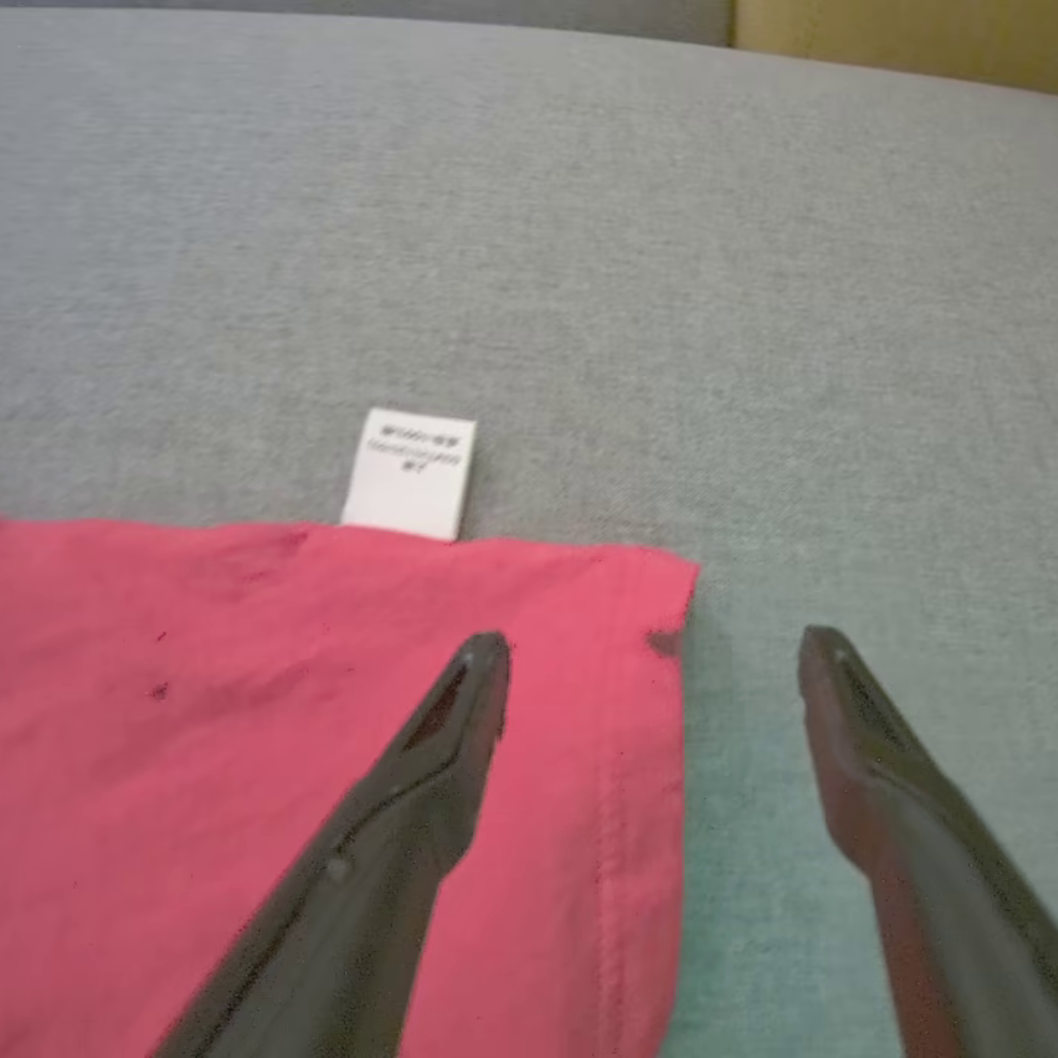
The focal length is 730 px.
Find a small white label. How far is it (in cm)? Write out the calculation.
Pixel: (410, 475)
Opposite edges: (353, 463), (467, 482)
Size in pixels = sqrt((467 - 353)**2 + (482 - 463)**2) = 116 px
Actual size ~ 2.9 cm
Distance = focal length * actual size / size in pixels = 730 * 2.9 / 116 = 18.2 cm
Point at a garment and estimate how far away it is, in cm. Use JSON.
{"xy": [138, 766], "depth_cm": 14.3}
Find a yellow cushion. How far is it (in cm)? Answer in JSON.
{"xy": [1020, 60], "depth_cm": 36.5}
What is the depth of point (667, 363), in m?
0.201
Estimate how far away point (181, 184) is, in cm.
21.4
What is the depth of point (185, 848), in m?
0.139
